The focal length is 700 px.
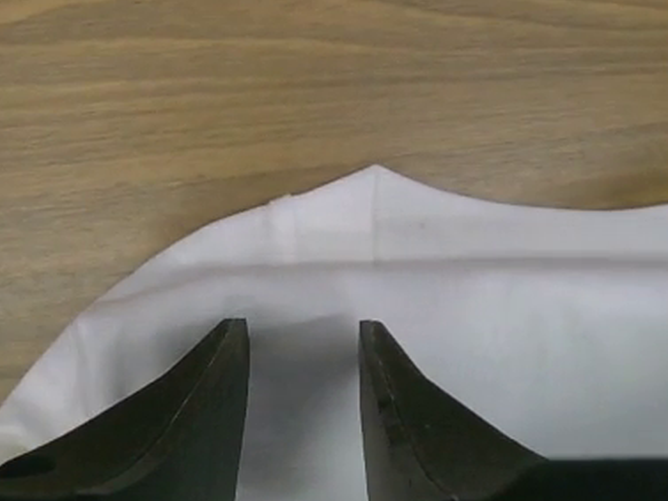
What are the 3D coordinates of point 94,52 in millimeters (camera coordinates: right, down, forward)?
(-62, -51, 179)

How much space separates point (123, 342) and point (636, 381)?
5.39 inches

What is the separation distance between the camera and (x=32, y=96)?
0.177 metres

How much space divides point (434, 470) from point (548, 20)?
16.0cm

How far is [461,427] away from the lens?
8.9 cm

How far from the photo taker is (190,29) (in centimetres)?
18.2

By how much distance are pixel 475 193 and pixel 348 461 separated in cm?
8.1

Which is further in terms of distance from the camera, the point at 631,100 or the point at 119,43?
the point at 631,100

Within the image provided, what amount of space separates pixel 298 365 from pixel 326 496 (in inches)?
1.42

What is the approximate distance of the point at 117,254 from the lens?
7.18 inches

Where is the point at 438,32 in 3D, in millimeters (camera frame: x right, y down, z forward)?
(29, -60, 191)

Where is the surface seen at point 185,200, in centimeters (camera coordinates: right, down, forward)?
(-4.0, -1.3, 18.4)

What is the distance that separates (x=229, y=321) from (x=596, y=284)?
0.101 metres

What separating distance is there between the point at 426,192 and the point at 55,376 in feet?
0.356

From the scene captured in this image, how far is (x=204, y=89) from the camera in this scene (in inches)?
7.22

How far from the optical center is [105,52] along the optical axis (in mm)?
179

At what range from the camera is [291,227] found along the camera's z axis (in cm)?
18.3

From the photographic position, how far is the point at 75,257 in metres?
0.181

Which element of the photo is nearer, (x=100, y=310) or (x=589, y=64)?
(x=100, y=310)

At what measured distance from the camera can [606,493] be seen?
0.033 meters
